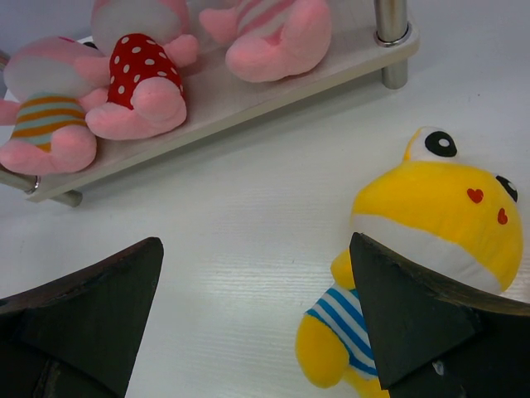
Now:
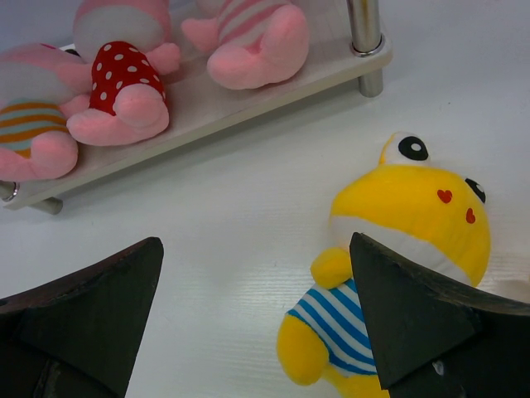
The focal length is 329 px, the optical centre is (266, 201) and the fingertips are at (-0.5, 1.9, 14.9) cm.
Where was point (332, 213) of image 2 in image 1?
[354, 211]
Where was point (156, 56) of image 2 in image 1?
[173, 49]
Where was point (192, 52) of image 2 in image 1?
[210, 44]
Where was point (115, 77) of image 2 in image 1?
[133, 70]
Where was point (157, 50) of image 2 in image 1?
[175, 42]
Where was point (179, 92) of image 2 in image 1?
[196, 85]
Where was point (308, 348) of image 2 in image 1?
[327, 349]
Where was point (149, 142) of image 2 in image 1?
[166, 135]
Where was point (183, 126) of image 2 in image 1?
[200, 119]
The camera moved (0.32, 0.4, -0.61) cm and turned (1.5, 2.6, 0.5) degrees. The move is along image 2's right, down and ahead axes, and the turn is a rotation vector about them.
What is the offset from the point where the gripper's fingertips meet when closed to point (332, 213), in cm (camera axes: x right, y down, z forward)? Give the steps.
Match in image 1: (354, 211)
Lens distortion: small
With the camera's turn undone = (354, 211) rotated by (-1.5, -2.6, -0.5) degrees = (338, 219)
Disparity in x = 338 - 332 = 6 px, too small to triangulate
Depth ≈ 24.7 cm
Right of the camera = (x - centre x) * depth / focal length = (332 - 266) * 24.7 / 329 = 5.0 cm
Down from the camera = (y - centre y) * depth / focal length = (213 - 201) * 24.7 / 329 = 0.9 cm
Offset = (right, down, depth) - fingertips = (5.0, 0.9, 24.7) - (-0.5, 1.9, 14.9) = (5.5, -1.0, 9.8) cm
Would closing now pinch that exact spot? no
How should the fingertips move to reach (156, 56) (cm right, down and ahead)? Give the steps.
Match in image 1: (173, 49)
Lens distortion: small
With the camera's turn undone = (173, 49) rotated by (-1.5, -2.6, -0.5) degrees = (157, 58)
Disparity in y = 58 - 56 = 2 px, too small to triangulate
Depth ≈ 32.5 cm
Right of the camera ≈ -11.1 cm
Down from the camera ≈ -14.4 cm
Offset = (right, down, depth) - fingertips = (-11.1, -14.4, 32.5) - (-0.5, 1.9, 14.9) = (-10.6, -16.3, 17.6) cm
Would closing now pinch that exact spot? no
